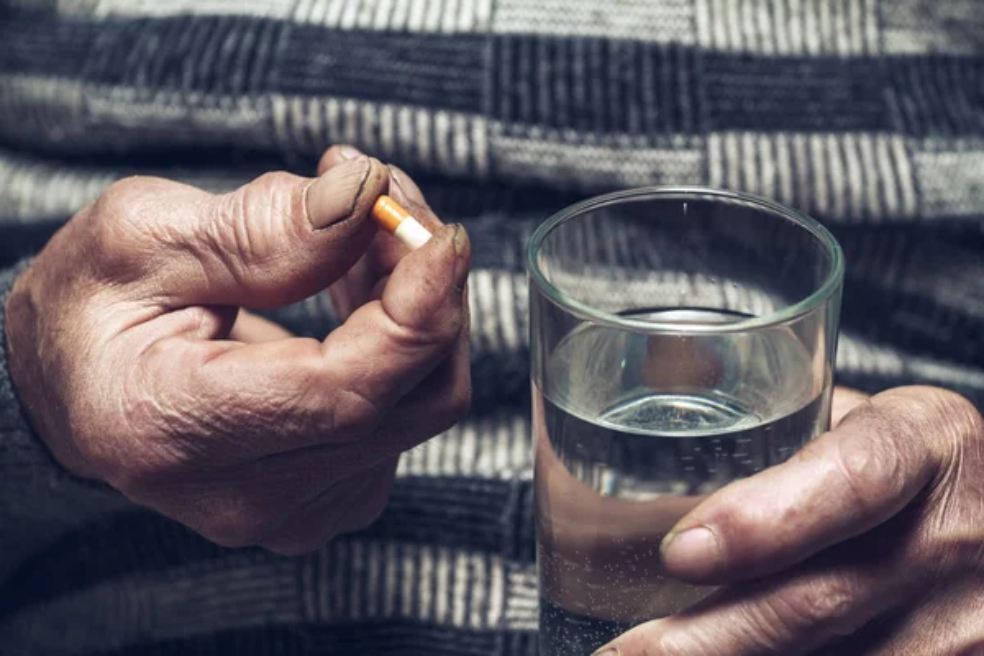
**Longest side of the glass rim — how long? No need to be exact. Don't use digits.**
Seven centimetres

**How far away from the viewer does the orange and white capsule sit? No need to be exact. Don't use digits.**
Forty-one centimetres

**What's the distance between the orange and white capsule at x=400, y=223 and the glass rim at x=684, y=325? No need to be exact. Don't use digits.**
Seven centimetres

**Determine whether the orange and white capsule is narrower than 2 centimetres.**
Yes

